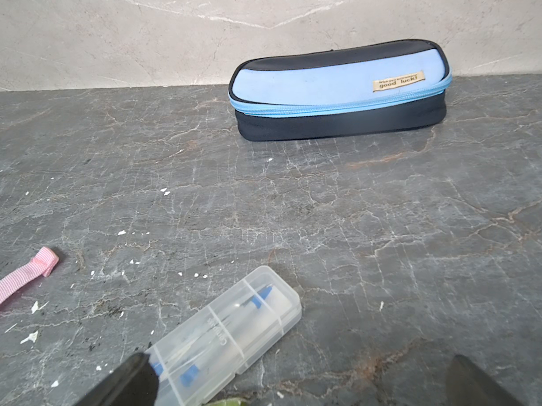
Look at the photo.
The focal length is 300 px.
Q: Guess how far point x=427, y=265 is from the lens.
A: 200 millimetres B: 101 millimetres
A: A: 200 millimetres
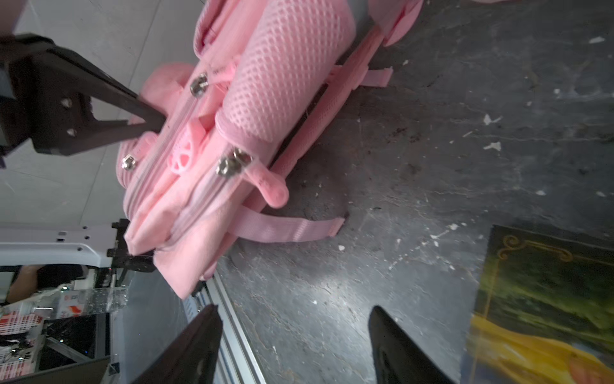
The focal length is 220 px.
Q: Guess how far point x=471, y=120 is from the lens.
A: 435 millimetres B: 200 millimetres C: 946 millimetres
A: B: 200 millimetres
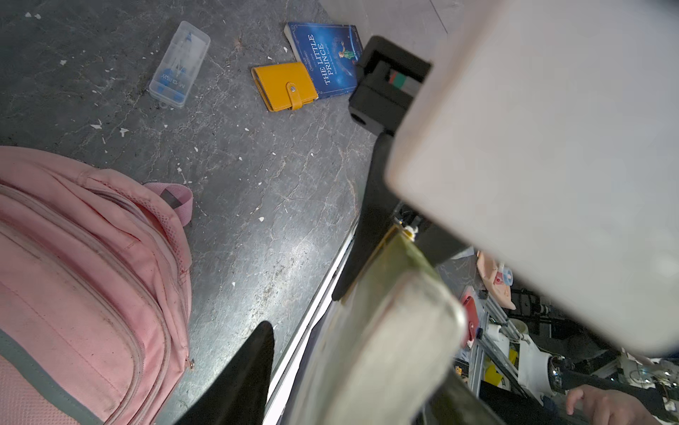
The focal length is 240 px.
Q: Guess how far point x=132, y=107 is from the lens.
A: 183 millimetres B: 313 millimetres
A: B: 313 millimetres
